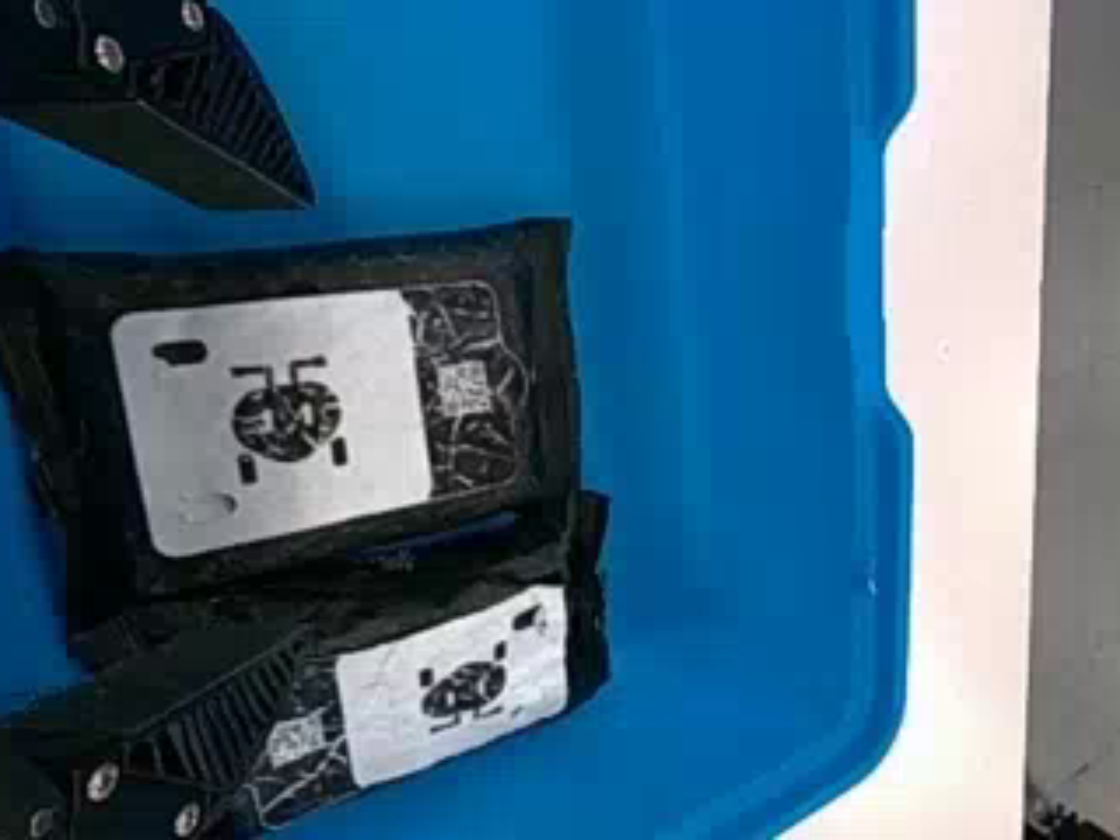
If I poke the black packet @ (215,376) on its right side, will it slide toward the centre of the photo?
No.
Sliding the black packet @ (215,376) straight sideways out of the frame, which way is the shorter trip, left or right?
Left.
